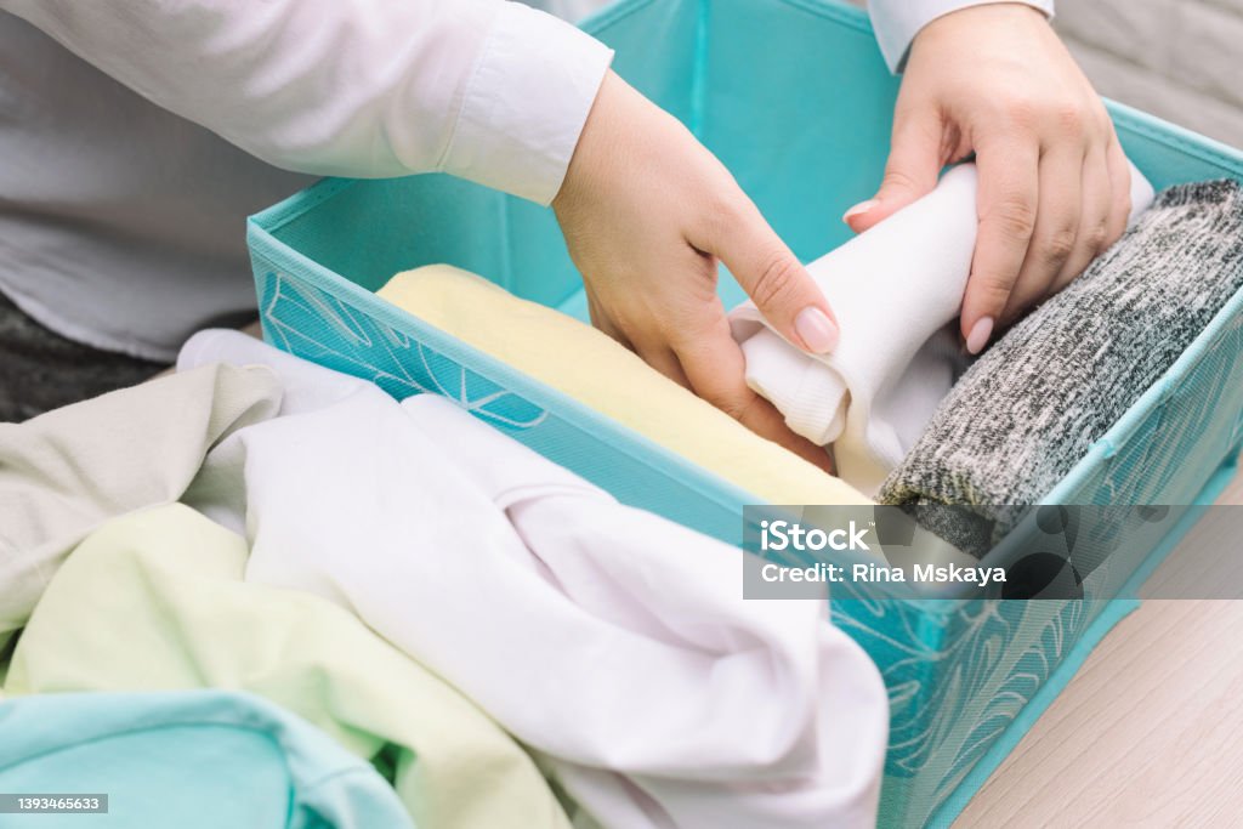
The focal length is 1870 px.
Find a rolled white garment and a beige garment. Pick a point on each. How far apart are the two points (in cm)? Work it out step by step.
Rolled white garment: pixel (883, 331), depth ≈ 71.7 cm
Beige garment: pixel (609, 380), depth ≈ 70.4 cm
Gap across the image ≈ 10.7 cm
Depth gap = 71.7 − 70.4 = 1.3 cm
Straight-line distance = √(gap across the image² + depth gap²) = √(10.7² + 1.3²) = 10.8 cm
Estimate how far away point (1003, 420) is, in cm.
66.1
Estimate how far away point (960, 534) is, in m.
0.646
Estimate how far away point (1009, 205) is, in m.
0.768
